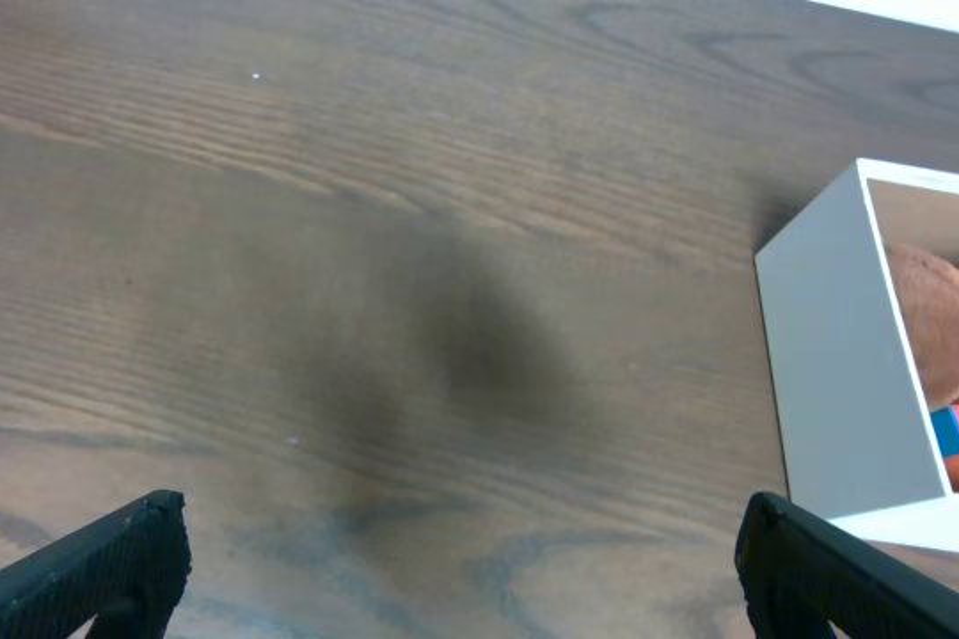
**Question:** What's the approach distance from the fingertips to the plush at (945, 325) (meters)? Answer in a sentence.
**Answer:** The approach depth from the fingertips to the plush at (945, 325) is about 0.195 meters.

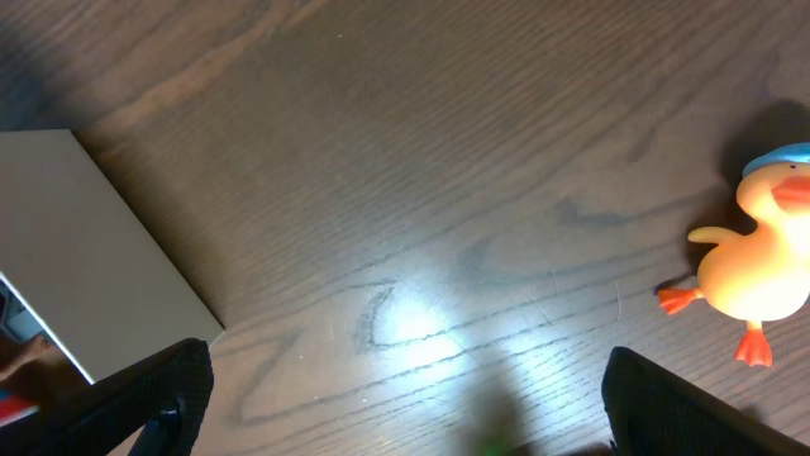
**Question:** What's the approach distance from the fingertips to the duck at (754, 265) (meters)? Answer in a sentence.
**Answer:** The approach depth from the fingertips to the duck at (754, 265) is about 0.127 meters.

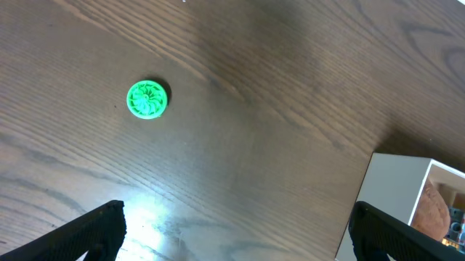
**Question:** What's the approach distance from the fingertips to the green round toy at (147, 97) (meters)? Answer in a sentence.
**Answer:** The approach depth from the fingertips to the green round toy at (147, 97) is about 0.231 meters.

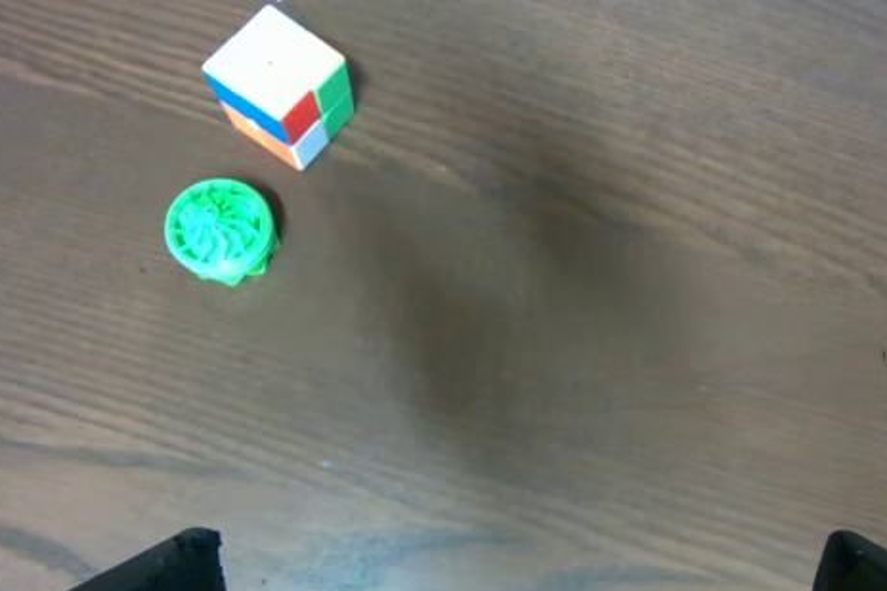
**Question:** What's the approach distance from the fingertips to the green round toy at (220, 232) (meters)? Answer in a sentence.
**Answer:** The approach depth from the fingertips to the green round toy at (220, 232) is about 0.233 meters.

